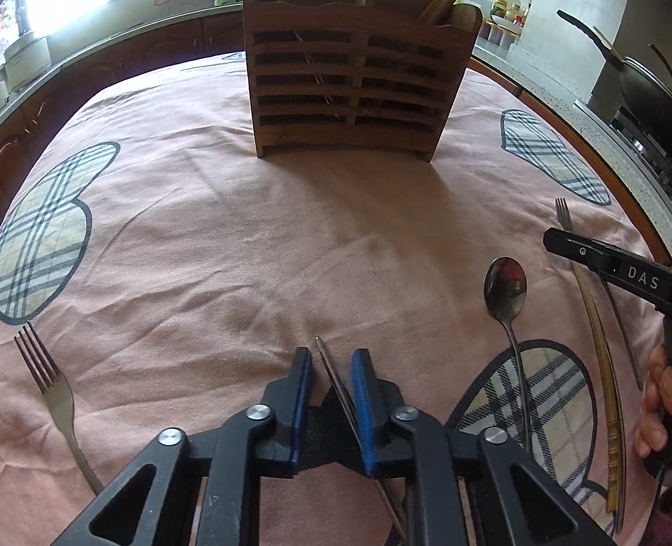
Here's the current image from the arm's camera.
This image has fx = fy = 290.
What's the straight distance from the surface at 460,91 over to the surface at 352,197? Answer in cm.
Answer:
Close to 32.2 cm.
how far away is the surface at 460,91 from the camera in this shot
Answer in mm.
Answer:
339 mm.
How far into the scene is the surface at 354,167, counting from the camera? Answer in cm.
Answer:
That's 19.8 cm.
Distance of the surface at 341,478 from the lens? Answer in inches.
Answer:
Roughly 3.8 in.
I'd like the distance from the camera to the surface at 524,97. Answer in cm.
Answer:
The camera is 43.1 cm from the surface at 524,97.
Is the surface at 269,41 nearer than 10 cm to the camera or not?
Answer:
no
